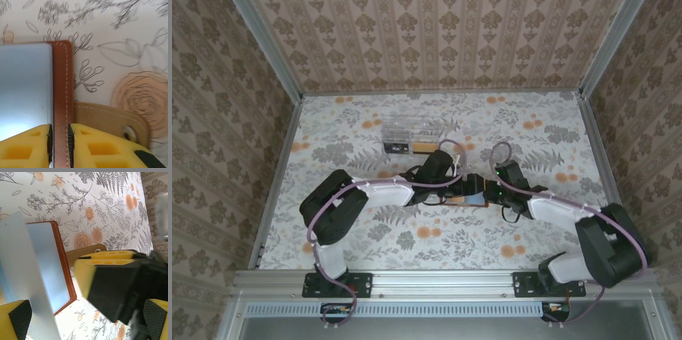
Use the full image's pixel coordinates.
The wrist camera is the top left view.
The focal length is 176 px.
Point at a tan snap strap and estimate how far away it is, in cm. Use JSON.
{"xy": [106, 115], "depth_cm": 10.7}
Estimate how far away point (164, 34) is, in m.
0.10
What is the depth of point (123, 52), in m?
0.11
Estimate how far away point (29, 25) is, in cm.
13.2
